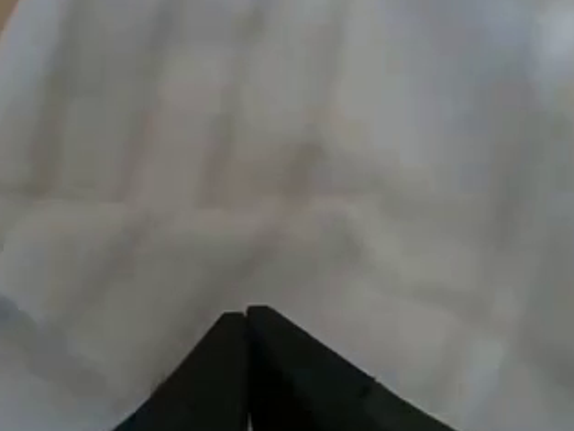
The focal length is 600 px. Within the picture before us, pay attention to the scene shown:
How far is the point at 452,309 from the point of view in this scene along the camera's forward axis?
0.140 metres

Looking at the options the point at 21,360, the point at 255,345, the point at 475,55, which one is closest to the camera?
the point at 255,345

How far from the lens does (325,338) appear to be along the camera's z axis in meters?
0.131

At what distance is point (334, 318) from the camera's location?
0.133 m

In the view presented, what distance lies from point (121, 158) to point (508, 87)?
0.093 metres

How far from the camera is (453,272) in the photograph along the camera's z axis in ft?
0.465

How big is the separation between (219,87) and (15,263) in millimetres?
60

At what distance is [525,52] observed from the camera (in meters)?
0.153

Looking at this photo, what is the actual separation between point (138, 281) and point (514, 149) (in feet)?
0.305

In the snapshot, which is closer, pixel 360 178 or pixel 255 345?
pixel 255 345

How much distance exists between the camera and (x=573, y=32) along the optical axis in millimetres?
156

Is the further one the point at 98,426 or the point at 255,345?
the point at 98,426

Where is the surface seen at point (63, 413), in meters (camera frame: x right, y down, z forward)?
(-0.048, 0.042, 0.120)

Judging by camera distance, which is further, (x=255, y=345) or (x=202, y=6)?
(x=202, y=6)

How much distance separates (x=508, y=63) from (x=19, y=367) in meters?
0.133

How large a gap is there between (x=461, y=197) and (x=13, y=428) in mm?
113

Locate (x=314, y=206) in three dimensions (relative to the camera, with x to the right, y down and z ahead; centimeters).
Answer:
(0.6, -0.2, 13.6)

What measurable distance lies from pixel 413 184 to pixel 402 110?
0.69 inches

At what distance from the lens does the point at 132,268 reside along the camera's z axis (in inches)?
4.96

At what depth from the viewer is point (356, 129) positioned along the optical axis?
141 millimetres

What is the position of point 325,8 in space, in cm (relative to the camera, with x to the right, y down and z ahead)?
(0.8, -4.9, 14.5)

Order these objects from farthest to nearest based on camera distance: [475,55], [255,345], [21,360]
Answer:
1. [475,55]
2. [21,360]
3. [255,345]

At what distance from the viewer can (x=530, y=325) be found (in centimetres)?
14.3
